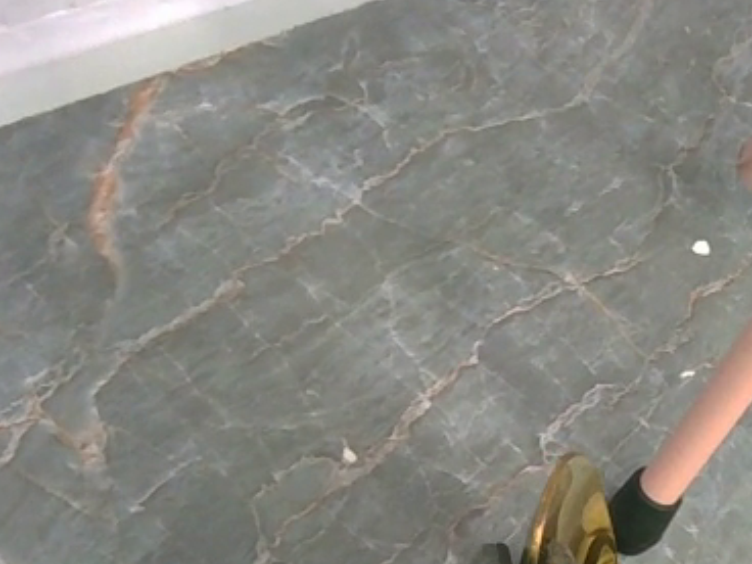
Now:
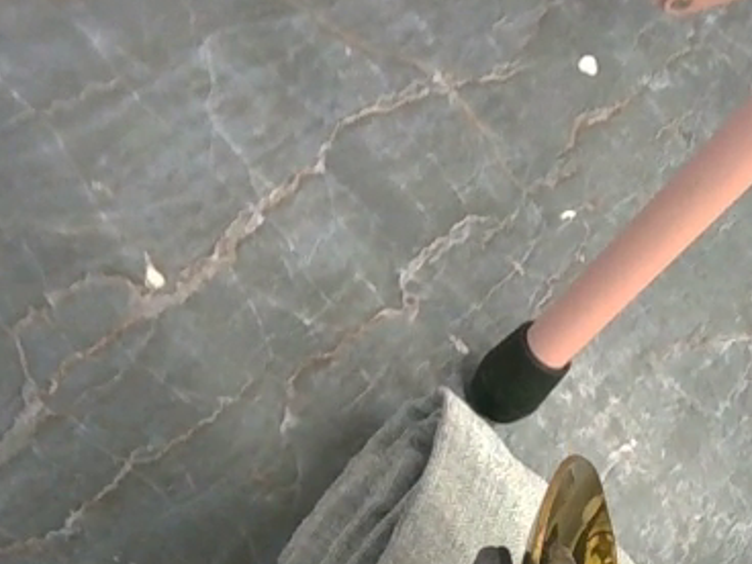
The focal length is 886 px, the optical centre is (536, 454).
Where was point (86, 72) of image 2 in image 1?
[304, 313]
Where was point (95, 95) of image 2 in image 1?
[310, 328]
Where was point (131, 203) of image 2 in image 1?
[333, 402]
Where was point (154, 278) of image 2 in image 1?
[349, 456]
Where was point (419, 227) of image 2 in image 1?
[556, 398]
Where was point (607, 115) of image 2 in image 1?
[721, 286]
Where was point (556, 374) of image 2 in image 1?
[668, 510]
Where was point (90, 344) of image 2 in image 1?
[304, 508]
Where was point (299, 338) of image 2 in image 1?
[458, 494]
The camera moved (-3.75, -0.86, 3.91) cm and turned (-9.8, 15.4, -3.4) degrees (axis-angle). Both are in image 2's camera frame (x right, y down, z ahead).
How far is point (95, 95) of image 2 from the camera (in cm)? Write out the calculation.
Same point in image 1: (310, 328)
Lens distortion: small
Corrected for the turn = (310, 328) rotated by (9.8, -15.4, 3.4) degrees = (27, 119)
Disparity in x = 27 - 95 = -68 px
Pixels from centre = 27 - 536 = -509 px
Depth = (focal length * move right - pixels from centre * move ahead) / disparity = (886 * (-3.75) - (-509) * 3.91) / (-68) = (-3322.5 - (-1990.19)) / (-68) = -1332.31 / (-68) = 19.6 cm
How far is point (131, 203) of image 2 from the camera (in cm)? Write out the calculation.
Same point in image 1: (333, 402)
Lens distortion: small
Corrected for the turn = (333, 402) rotated by (9.8, -15.4, 3.4) degrees = (57, 210)
Disparity in x = 57 - 131 = -74 px
Pixels from centre = 57 - 536 = -479 px
Depth = (focal length * move right - pixels from centre * move ahead) / disparity = (886 * (-3.75) - (-479) * 3.91) / (-74) = (-3322.5 - (-1872.89)) / (-74) = -1449.61 / (-74) = 19.6 cm
